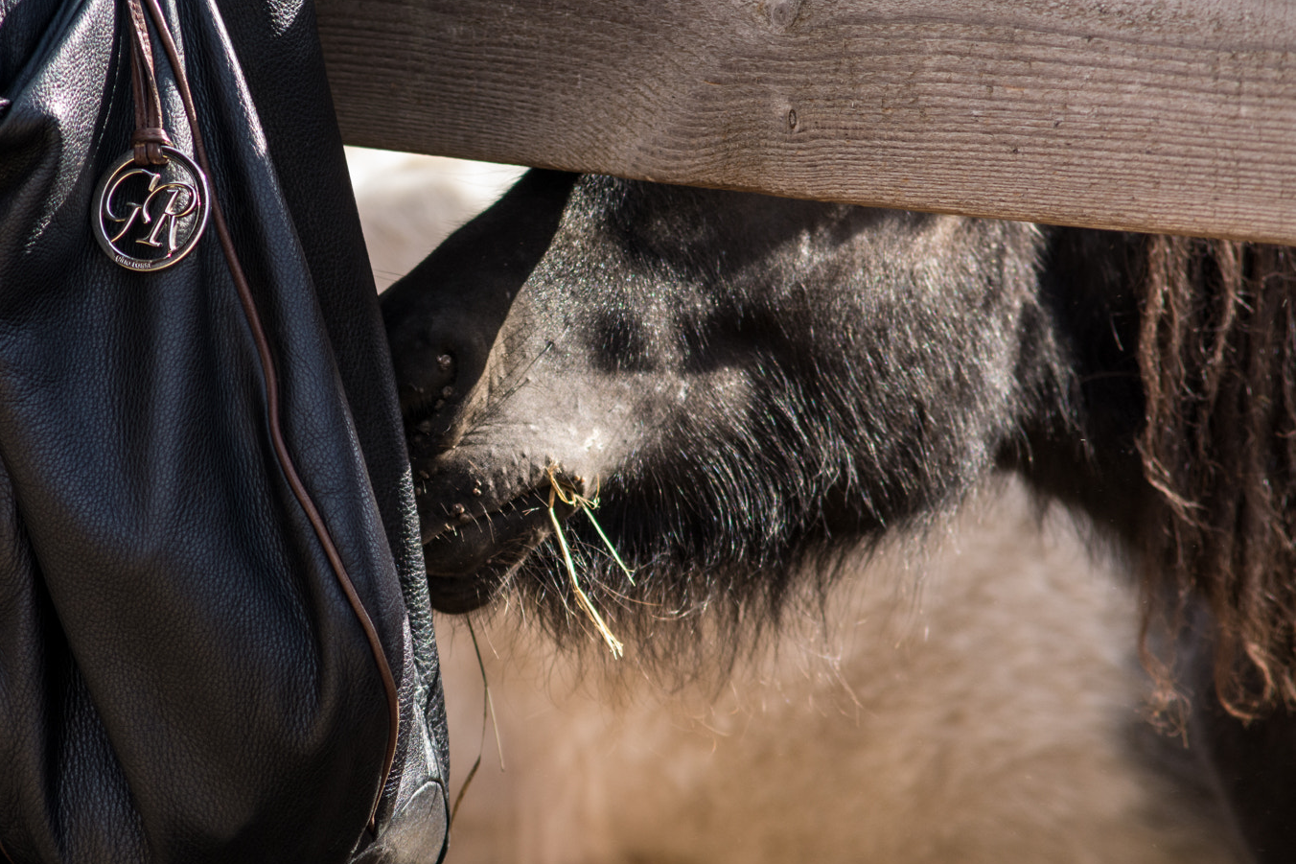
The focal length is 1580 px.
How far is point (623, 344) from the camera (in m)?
0.773
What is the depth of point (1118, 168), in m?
0.611
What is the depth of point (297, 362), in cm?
53.0
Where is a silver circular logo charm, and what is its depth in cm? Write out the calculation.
Location: (151, 211)
Edge pixels: (105, 253), (197, 167)
Apparent size = √((197 - 105)² + (253 - 167)²) = 126 px
Real size ≈ 4.1 cm
Depth = focal length × real size / apparent size = 1580 × 4.1 / 126 = 51.4 cm
